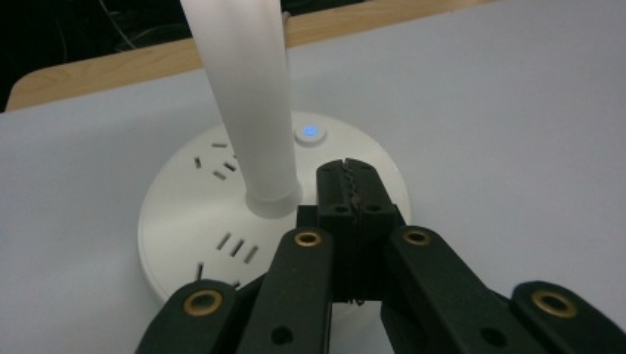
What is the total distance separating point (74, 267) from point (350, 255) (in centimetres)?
14.2

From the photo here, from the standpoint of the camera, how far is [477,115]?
209 mm

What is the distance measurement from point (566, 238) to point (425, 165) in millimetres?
73

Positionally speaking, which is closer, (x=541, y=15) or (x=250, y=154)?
(x=250, y=154)

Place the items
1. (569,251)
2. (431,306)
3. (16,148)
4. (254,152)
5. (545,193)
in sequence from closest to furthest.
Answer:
(431,306)
(254,152)
(569,251)
(545,193)
(16,148)

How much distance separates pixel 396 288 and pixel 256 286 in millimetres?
31

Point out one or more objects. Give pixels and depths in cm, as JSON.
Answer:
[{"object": "white stem", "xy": [247, 96], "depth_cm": 8.7}, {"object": "small button", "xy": [310, 133], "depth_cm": 15.6}]

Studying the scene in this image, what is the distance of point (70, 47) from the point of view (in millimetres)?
1060

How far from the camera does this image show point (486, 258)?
146 millimetres

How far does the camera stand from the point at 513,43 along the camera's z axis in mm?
265

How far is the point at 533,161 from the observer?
7.20 inches

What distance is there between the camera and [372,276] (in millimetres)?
77

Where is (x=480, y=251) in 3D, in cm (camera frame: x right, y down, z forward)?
(7.9, 3.5, 14.8)

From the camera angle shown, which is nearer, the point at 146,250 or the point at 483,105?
the point at 146,250

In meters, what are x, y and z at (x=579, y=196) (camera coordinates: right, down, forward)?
(0.141, 0.011, 0.167)

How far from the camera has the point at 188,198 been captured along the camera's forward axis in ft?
0.449

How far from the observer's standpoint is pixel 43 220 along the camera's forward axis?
16.5cm

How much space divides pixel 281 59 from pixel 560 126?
203 mm
